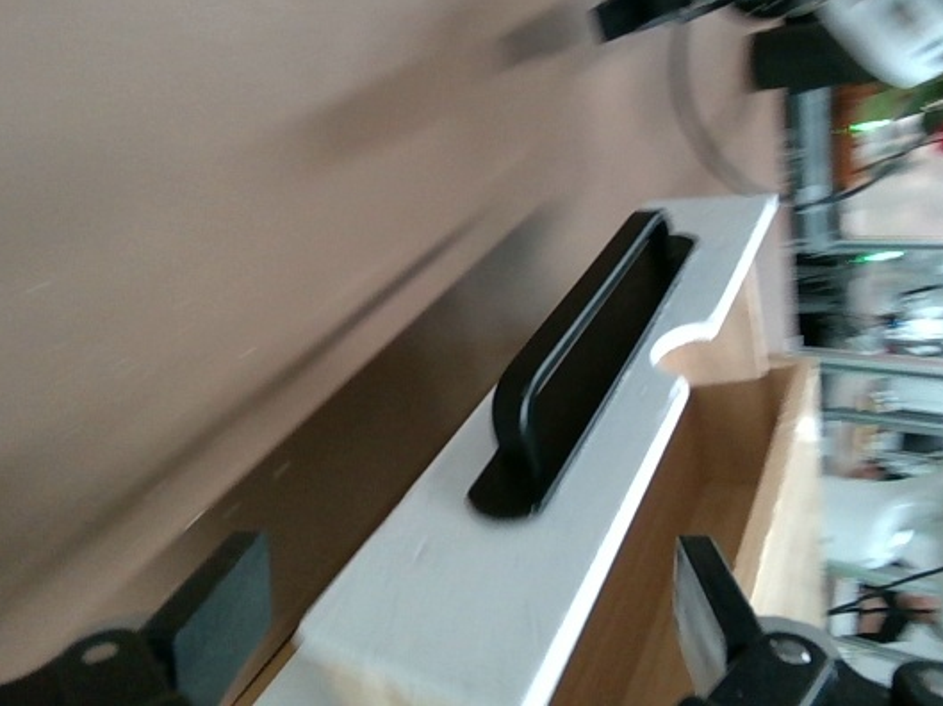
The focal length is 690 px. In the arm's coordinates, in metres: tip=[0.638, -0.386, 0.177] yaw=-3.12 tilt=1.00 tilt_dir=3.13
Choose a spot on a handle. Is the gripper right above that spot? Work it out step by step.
Handle: at (578, 368)
Going straight down, the gripper lands at: (92, 423)
Error right in the picture ≈ 0.116 m
Error up in the picture ≈ 0.015 m
Picture right, in the arm's axes = (cos(yaw), sin(yaw)) = (cos(-3.12), sin(-3.12)) = (-1.000, -0.022)
Picture up, in the arm's axes = (-sin(yaw), cos(yaw)) = (0.022, -1.000)
Move = error right × picture right + error up × picture up = 0.116 × (-1.000, -0.022) + 0.015 × (0.022, -1.000) = (-0.116, -0.018) m
Goal = tip + move = (0.638, -0.386) + (-0.116, -0.018) = (0.522, -0.404) m
Distance to move = √((-0.116)² + (-0.018)²) = 0.117 m
Lined up (within 0.02 m)? 0.117 ≥ 0.02, so no
